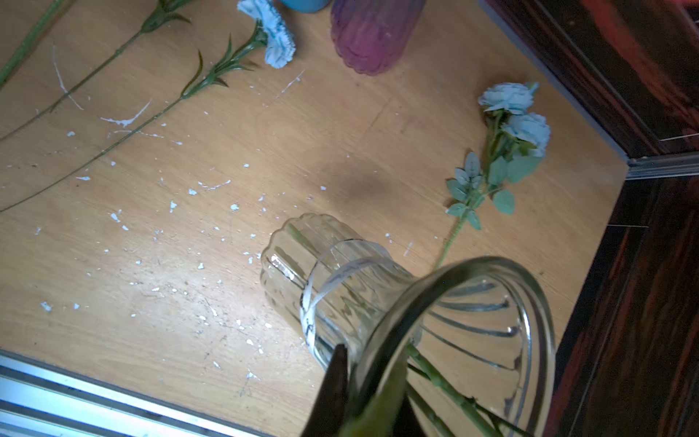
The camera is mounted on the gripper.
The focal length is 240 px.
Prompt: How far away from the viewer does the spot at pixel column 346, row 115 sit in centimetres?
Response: around 35.0 cm

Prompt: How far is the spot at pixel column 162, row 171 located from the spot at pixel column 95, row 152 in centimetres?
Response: around 6.5 cm

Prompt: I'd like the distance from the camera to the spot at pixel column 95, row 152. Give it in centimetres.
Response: around 27.2 cm

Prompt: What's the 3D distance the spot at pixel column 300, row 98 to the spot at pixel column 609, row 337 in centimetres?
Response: around 69.0 cm

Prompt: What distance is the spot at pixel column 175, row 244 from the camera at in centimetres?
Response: around 29.7 cm

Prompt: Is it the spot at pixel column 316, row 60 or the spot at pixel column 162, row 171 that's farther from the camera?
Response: the spot at pixel column 316, row 60

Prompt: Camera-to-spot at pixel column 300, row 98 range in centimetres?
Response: around 33.2 cm

